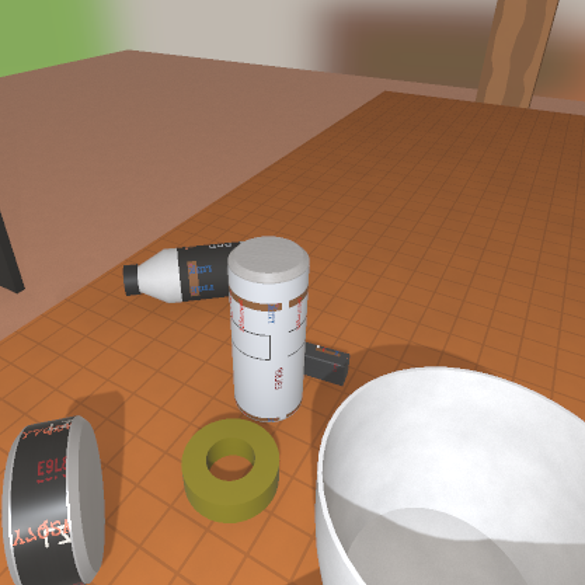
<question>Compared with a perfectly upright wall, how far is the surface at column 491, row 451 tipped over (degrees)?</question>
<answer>About 7°.</answer>
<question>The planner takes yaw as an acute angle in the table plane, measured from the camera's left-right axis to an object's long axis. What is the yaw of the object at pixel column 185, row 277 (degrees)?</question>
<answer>About 14°.</answer>
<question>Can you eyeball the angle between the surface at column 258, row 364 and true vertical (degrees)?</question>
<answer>About 0°.</answer>
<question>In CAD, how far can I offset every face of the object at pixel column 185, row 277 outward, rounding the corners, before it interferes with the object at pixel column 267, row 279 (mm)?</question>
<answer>About 93 millimeters.</answer>
